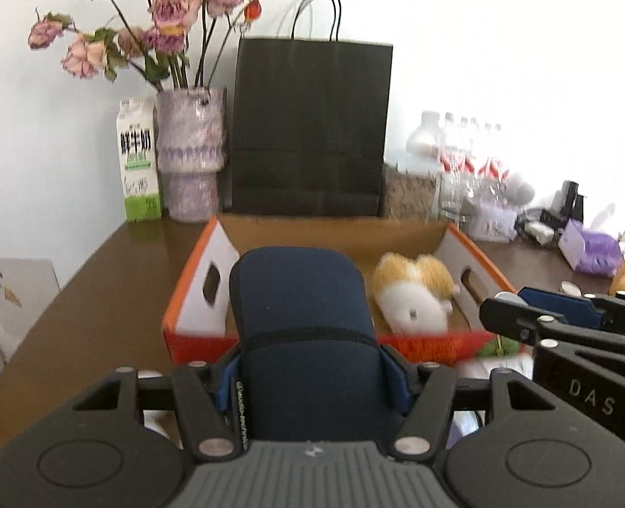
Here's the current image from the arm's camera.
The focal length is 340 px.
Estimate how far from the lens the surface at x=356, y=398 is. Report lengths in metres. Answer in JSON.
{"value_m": 0.112}
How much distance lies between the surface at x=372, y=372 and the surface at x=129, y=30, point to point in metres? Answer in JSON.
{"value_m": 0.587}
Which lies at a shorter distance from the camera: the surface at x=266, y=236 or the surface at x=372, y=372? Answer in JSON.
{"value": "surface at x=372, y=372"}
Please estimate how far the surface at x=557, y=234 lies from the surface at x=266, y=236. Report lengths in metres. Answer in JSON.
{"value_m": 0.658}
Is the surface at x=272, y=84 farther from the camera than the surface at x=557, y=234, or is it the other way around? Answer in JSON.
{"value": "surface at x=557, y=234"}
